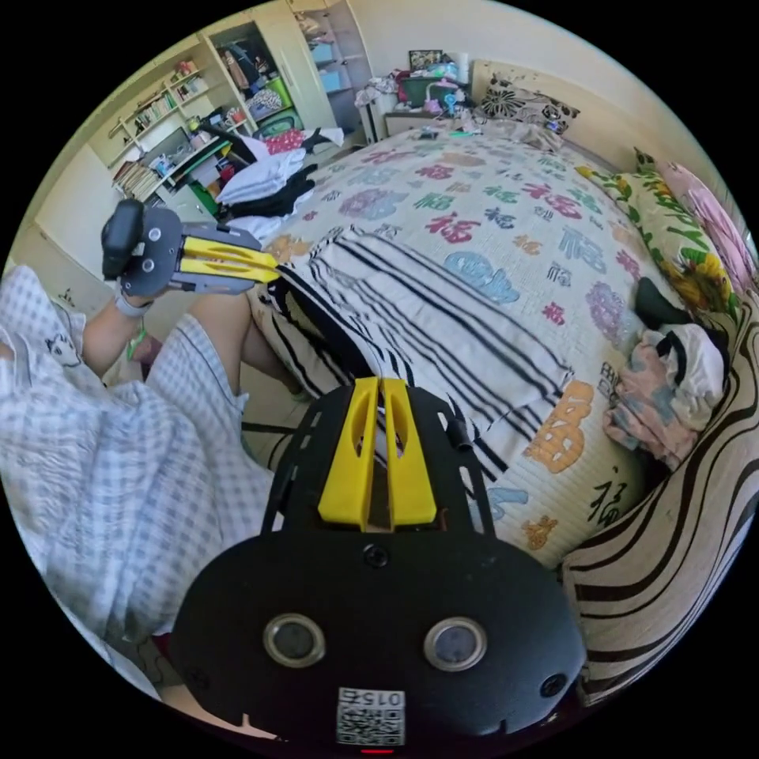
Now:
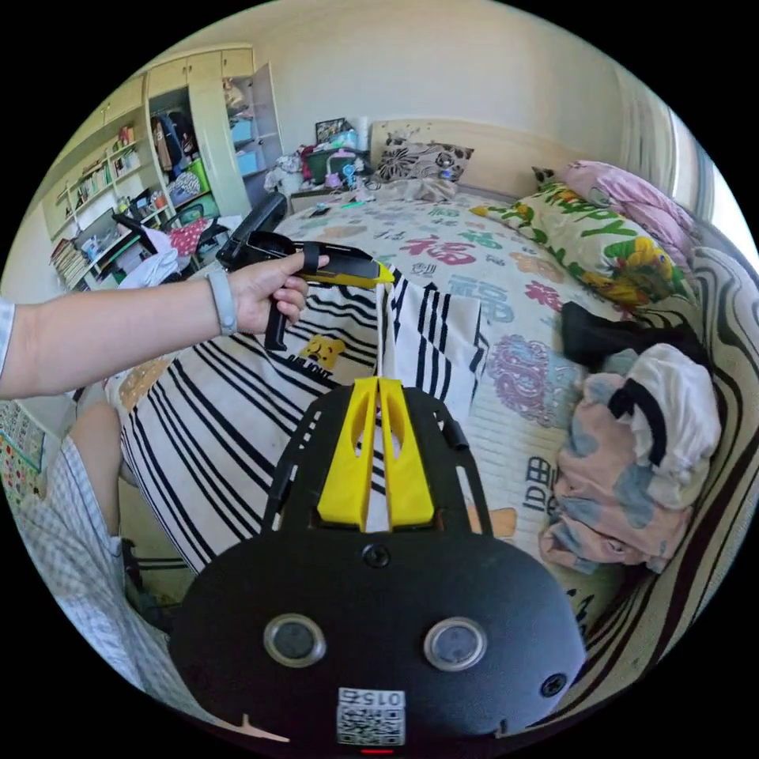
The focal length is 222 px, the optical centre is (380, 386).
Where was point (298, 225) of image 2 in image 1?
[411, 145]
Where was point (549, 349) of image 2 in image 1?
[625, 302]
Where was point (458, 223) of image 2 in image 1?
[566, 178]
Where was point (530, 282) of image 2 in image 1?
[620, 250]
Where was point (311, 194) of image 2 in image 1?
[408, 115]
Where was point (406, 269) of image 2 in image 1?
[530, 208]
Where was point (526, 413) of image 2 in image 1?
[605, 334]
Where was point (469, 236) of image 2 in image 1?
[576, 194]
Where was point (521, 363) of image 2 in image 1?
[607, 303]
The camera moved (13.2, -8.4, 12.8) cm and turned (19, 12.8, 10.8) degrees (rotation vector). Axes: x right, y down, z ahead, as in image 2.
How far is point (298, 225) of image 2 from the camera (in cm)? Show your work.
In image 1: (411, 145)
Lens distortion: too large to triangulate
Depth ≈ 71.6 cm
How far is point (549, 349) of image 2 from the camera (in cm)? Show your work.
In image 1: (625, 302)
Lens distortion: too large to triangulate
Depth ≈ 29.1 cm
